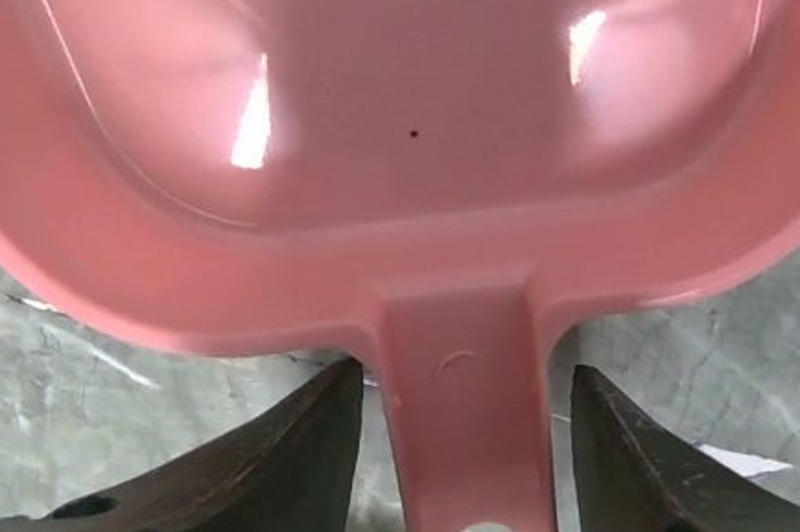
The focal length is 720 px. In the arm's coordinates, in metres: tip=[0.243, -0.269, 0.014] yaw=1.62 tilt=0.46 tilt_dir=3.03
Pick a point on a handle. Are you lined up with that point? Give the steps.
Handle: pixel (463, 381)
Where the gripper would land: (466, 379)
Error right in the picture ≈ 0.000 m
Error up in the picture ≈ 0.012 m
Picture right, in the arm's axes = (cos(yaw), sin(yaw)) = (cos(1.62), sin(1.62)) = (-0.049, 0.999)
Picture up, in the arm's axes = (-sin(yaw), cos(yaw)) = (-0.999, -0.049)
Move = error right × picture right + error up × picture up = 0.000 × (-0.049, 0.999) + 0.012 × (-0.999, -0.049) = (-0.012, -0.001) m
Target = tip + move = (0.243, -0.269) + (-0.012, -0.001) = (0.231, -0.270) m
Length of the move = √((-0.012)² + (-0.001)²) = 0.012 m
Lined up (within 0.02 m)? 0.012 < 0.02, so yes
